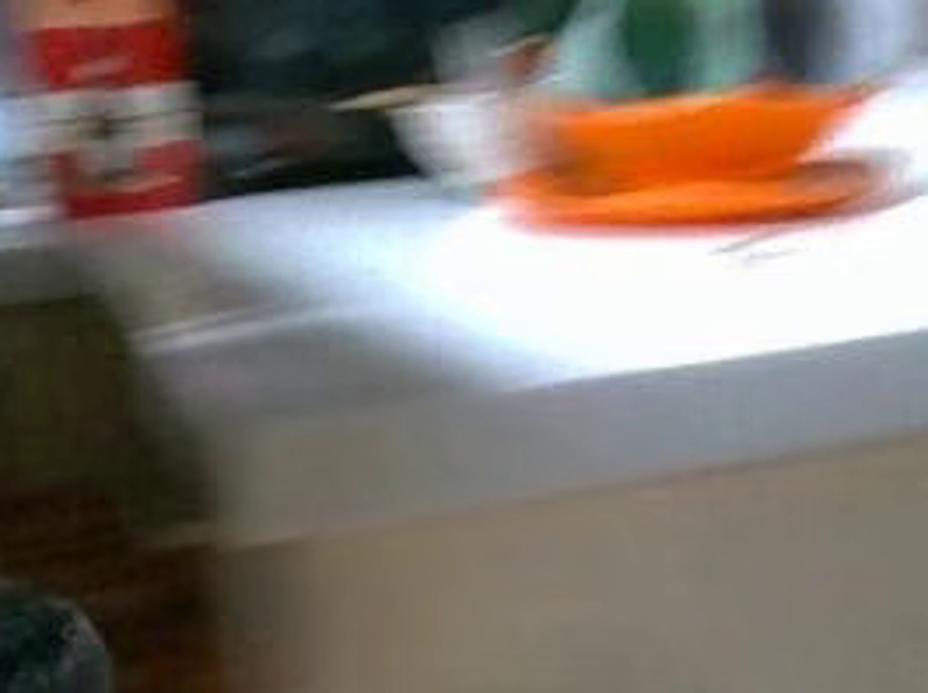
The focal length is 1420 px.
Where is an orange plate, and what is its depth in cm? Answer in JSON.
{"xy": [835, 183], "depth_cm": 70.9}
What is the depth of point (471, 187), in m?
0.87
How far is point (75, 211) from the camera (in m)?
1.03
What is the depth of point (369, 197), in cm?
89.5
